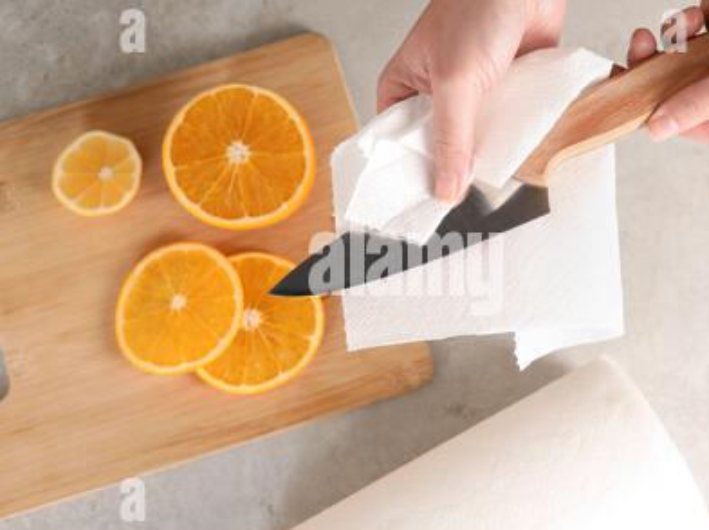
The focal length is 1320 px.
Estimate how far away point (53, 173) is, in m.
0.786
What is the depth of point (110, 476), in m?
0.776
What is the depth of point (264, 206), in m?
0.776
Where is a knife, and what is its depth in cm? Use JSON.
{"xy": [534, 172], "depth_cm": 63.5}
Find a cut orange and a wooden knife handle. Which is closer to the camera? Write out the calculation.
Cut orange: pixel (239, 157), depth ≈ 77.2 cm
Wooden knife handle: pixel (626, 101), depth ≈ 62.8 cm
Comparison: 62.8 < 77.2
Closer: wooden knife handle
